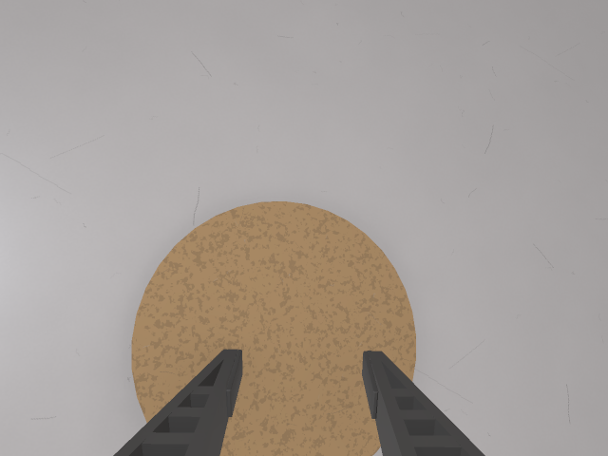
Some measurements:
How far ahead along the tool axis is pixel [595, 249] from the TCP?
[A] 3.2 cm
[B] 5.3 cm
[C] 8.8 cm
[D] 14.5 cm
B
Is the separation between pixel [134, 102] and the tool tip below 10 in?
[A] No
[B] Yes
B
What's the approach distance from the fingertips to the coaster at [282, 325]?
1.0 cm.
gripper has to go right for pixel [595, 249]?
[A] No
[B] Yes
B
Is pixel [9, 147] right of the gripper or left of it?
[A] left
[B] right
A
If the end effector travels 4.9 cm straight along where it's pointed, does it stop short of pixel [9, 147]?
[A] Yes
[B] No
B
